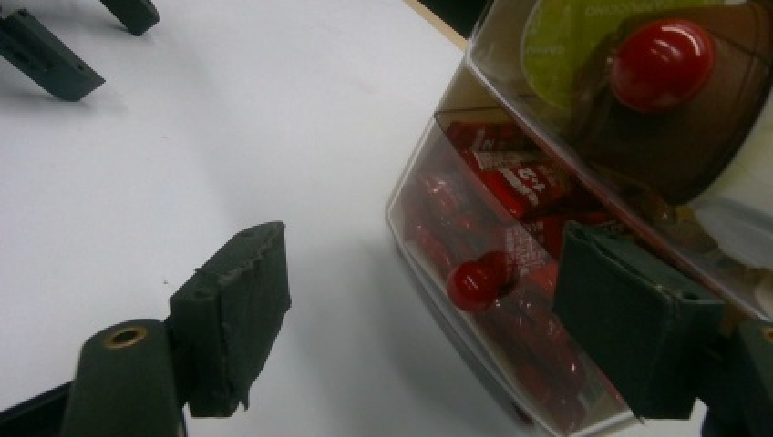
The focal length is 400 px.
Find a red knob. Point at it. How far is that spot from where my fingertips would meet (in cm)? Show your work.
Where the fingertips would meet: at (417, 241), depth ≈ 11.2 cm
Red knob: at (664, 59), depth ≈ 7.6 cm
Forward = object depth - fingertip depth = 7.6 - 11.2 = -3.6 cm
Right of the fingertips ≈ 4.5 cm
Down from the fingertips ≈ -3.7 cm
Total distance = √(forward² + right² + down²) = √((-3.6)² + 4.5² + (-3.7)²) = 6.8 cm
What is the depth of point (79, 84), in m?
0.195
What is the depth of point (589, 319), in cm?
8.2
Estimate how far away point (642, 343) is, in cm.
6.8
